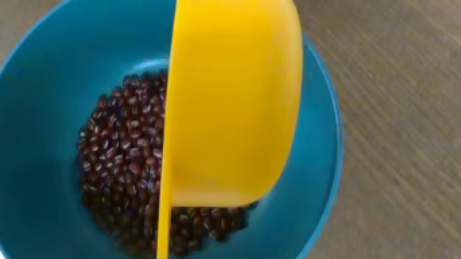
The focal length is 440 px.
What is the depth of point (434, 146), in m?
0.275
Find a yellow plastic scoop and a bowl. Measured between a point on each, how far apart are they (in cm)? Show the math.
Yellow plastic scoop: at (234, 70), depth ≈ 9.1 cm
Bowl: at (100, 39), depth ≈ 24.8 cm
Offset across the image ≈ 6.5 cm
Depth offset = 24.8 - 9.1 = 15.7 cm
Total distance = sqrt(offset across the image^2 + depth offset^2) = sqrt(6.5^2 + 15.7^2) = 17.0 cm
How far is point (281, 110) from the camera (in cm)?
9.2
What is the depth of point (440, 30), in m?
0.293
